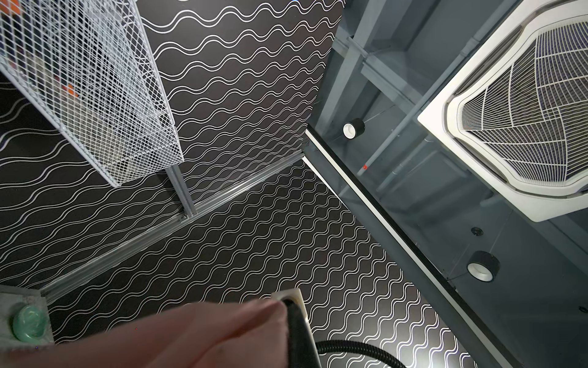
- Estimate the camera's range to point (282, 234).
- about 75.6 cm
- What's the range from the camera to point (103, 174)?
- about 29.2 cm
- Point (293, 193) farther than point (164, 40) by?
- about 51.0 cm
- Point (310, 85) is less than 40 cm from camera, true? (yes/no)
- no
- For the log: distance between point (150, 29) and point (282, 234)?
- about 63.6 cm
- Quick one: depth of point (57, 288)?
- about 55.4 cm
